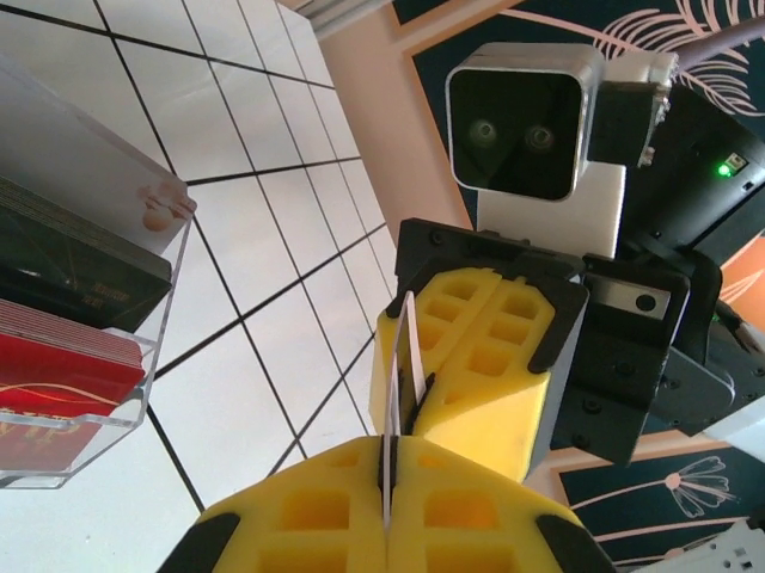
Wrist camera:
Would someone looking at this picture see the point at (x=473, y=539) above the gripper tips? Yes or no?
No
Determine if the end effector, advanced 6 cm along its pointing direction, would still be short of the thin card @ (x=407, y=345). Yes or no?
No
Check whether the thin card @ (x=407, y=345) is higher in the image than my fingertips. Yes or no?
Yes
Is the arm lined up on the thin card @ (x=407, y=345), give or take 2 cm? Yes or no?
Yes
